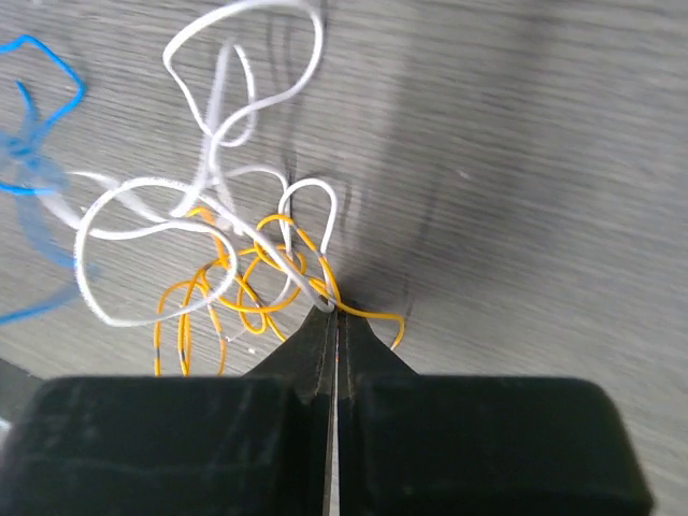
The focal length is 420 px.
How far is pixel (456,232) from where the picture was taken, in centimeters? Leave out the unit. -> 12.0
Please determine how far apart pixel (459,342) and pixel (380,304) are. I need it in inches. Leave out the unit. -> 1.2
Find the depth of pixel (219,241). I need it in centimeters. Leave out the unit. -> 15.8
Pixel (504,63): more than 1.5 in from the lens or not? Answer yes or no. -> yes
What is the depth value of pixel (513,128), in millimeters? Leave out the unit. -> 101
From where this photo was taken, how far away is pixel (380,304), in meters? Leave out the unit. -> 0.145
